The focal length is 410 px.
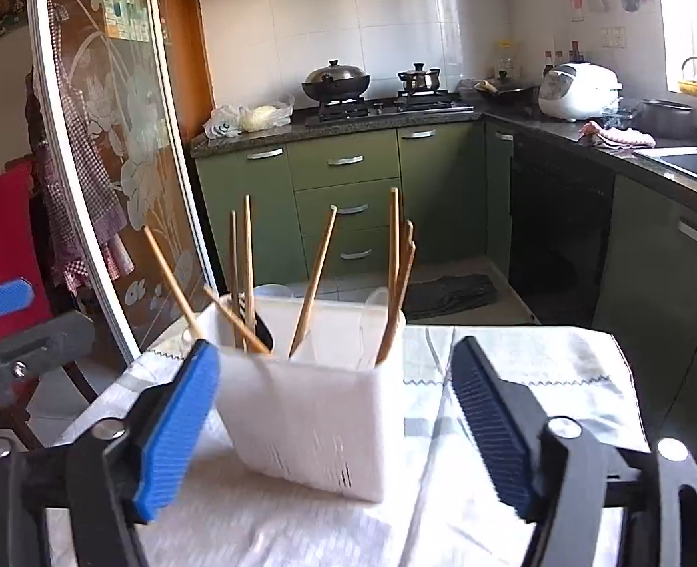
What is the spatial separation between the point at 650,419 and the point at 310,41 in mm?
2150

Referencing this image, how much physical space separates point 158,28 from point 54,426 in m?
1.632

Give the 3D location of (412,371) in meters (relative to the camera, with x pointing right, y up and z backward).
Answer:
(0.069, -0.095, -0.433)

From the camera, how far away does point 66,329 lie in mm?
130

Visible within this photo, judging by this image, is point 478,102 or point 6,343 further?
point 478,102

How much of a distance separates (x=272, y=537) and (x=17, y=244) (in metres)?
1.101

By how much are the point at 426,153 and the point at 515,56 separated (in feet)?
3.086

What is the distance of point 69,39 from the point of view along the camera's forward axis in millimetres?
699

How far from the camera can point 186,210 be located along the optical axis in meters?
1.573

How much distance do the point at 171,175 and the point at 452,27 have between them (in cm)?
165.2

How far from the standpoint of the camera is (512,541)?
24.5 centimetres

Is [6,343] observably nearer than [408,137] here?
Yes

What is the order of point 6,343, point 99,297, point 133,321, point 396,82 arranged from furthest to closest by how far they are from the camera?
point 396,82
point 133,321
point 99,297
point 6,343

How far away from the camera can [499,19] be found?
1849mm

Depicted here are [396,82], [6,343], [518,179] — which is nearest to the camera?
[6,343]

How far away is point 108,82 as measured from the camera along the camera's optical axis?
92.7cm

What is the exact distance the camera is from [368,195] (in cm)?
174.2

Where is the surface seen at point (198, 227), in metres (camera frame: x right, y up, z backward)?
(-0.636, 0.232, -1.649)

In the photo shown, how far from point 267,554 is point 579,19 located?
2.080 m

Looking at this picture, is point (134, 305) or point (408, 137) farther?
point (408, 137)

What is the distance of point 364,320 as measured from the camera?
0.887ft

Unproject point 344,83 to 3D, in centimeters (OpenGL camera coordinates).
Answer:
(-1.3, 87.0, -164.3)

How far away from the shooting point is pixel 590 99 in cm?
115.1
